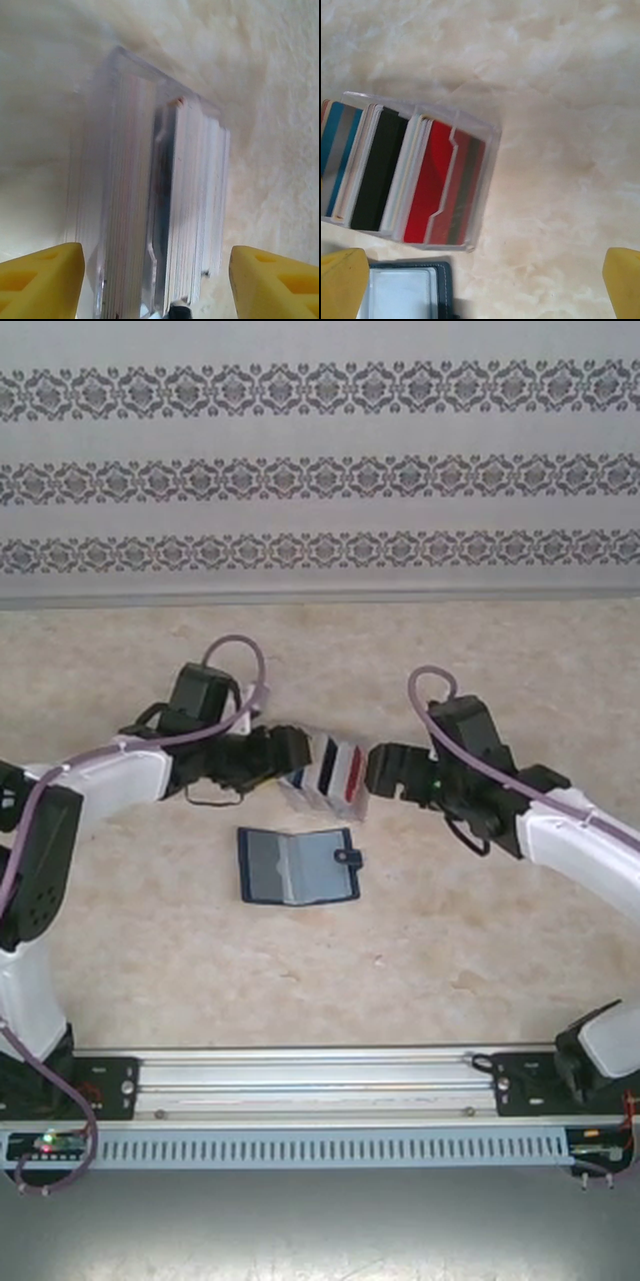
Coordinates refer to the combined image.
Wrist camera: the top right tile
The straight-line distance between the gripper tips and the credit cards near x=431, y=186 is 9.6 centimetres.
